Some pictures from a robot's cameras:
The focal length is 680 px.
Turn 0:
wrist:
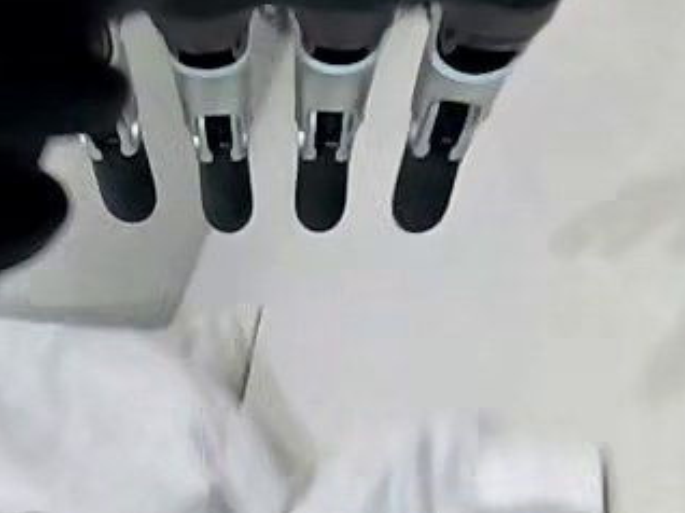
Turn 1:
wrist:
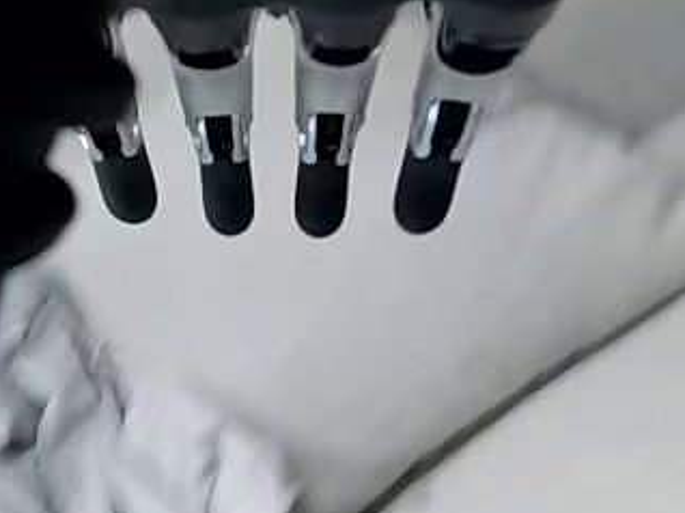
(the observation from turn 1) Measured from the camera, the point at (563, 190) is 455 mm away.
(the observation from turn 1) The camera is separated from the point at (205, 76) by 147 mm.
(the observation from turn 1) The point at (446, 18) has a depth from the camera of 116 mm.
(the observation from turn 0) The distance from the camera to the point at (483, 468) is 322 mm.
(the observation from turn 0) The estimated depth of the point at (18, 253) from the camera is 59 mm.
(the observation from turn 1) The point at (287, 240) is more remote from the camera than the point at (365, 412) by 83 mm.
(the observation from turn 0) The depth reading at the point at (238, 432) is 449 mm.
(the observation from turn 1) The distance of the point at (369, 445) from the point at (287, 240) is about 166 mm.
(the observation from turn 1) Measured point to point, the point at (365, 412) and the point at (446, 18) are 326 mm apart.
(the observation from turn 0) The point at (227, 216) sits 192 mm from the camera.
